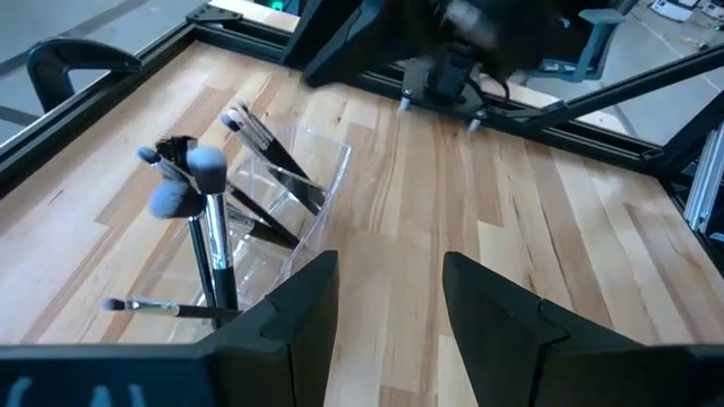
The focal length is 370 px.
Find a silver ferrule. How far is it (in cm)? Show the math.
Pixel: (217, 215)
Endpoints: (214, 195), (223, 268)
Span in the image = √((223 − 214)² + (268 − 195)²) = 74 px
Physical span ≈ 4.4 cm
Distance from the camera = focal length × physical span / span in the image = 370 × 4.4 / 74 = 22.0 cm
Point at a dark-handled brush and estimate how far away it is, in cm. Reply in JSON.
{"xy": [177, 202], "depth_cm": 19.1}
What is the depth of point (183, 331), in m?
0.252
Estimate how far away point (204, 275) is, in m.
0.221
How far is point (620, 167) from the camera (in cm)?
56.3
